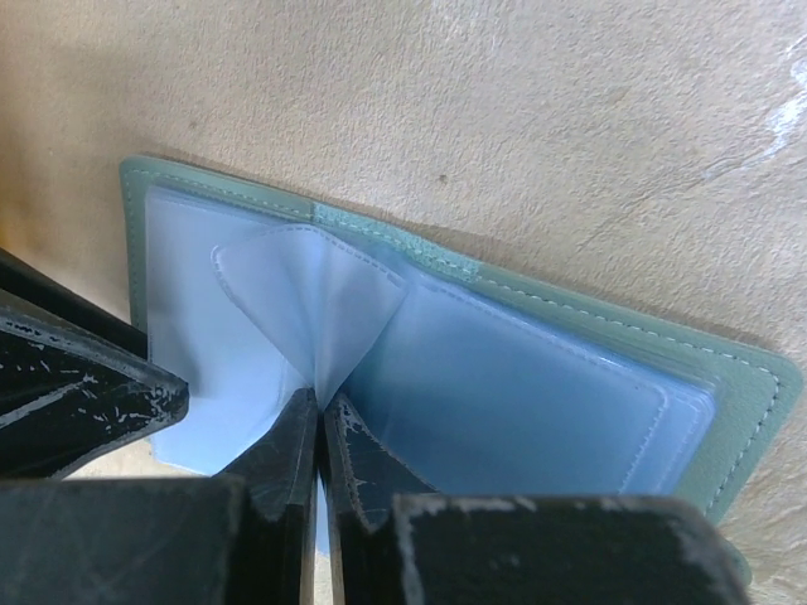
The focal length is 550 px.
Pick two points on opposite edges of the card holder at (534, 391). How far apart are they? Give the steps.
Actual size ≈ 16.4 cm
Edge pixels: (131, 299), (745, 478)
Apparent size = √((745 - 131)² + (478 - 299)²) = 640 px
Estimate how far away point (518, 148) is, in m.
0.11
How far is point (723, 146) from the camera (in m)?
0.09
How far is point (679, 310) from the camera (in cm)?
10.5
